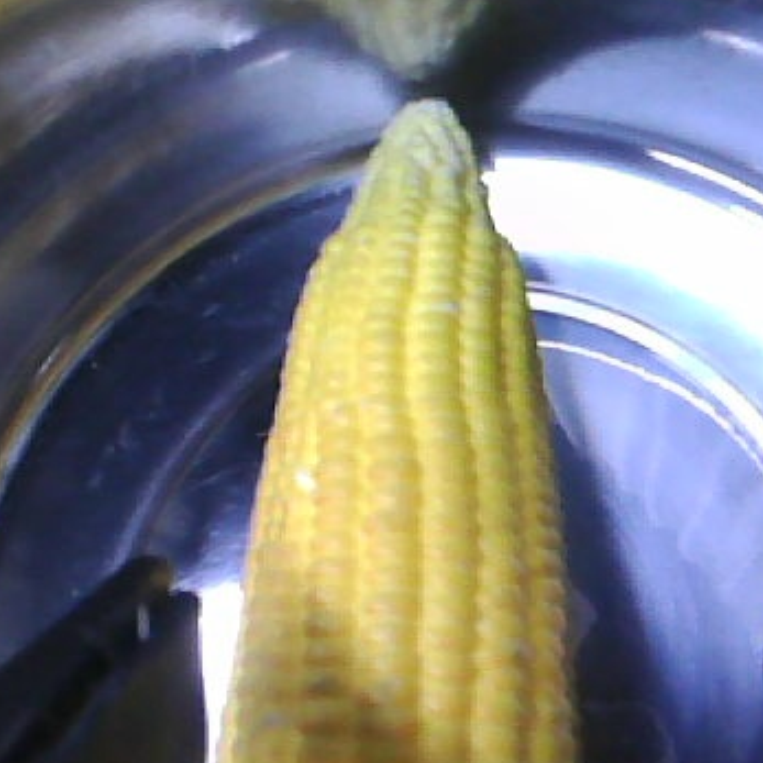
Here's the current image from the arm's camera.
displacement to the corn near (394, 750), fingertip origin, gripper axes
1.0 centimeters to the left; 1.5 centimeters down; 0.1 centimeters back.
